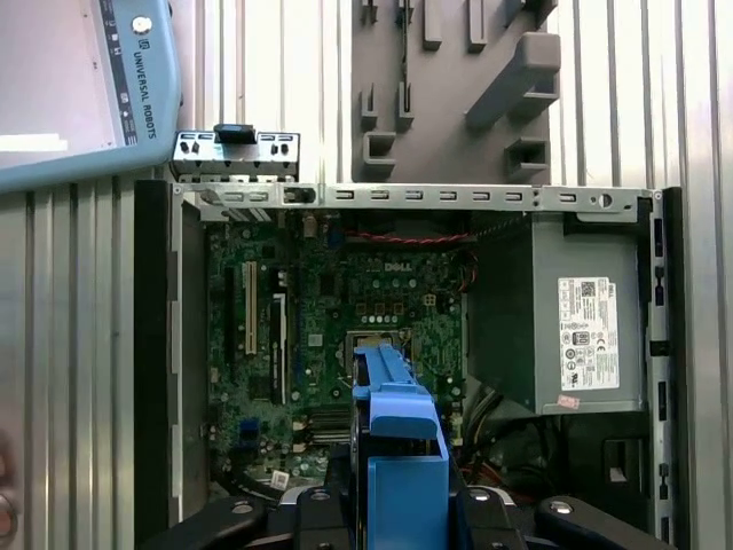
please estimate depth for the grey power supply at [574, 327]
Tell me briefly. Around 311 millimetres.
Please tell me the depth of the motherboard at [333, 322] as seen from the camera. Tell me briefly. 435 millimetres or so.
What's the z-distance of point [13, 325] from the camera? Tell me briefly. That's 426 millimetres.
From where the camera sits, does point [141, 400] lie nearer than point [30, 109]? yes
Give the depth of point [679, 392] relative to the camera. Tell me briefly. About 302 millimetres from the camera.
